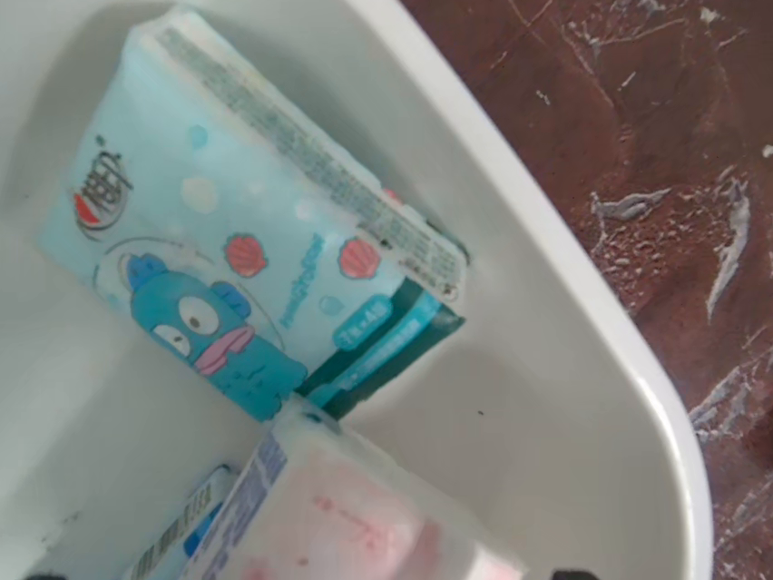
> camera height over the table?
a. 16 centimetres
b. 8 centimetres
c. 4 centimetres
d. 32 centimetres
a.
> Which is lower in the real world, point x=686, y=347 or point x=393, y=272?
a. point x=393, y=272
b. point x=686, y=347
b.
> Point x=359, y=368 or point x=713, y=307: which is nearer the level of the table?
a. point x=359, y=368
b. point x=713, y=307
b.
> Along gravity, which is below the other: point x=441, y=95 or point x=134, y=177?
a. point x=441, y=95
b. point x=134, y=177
b.
